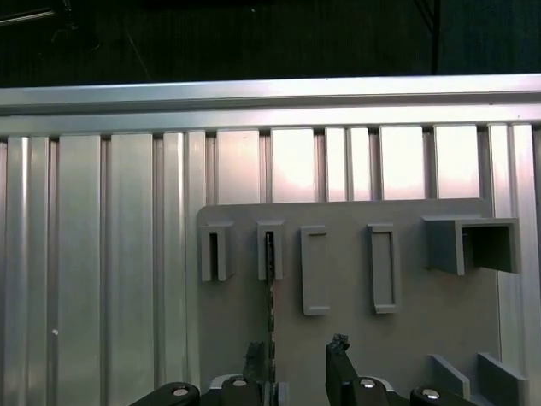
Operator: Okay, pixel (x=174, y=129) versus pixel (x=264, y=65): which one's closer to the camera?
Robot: Pixel (x=174, y=129)
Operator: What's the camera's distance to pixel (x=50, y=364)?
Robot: About 0.242 metres
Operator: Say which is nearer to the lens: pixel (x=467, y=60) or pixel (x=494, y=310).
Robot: Pixel (x=494, y=310)
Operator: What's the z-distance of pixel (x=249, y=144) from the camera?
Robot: About 0.248 metres
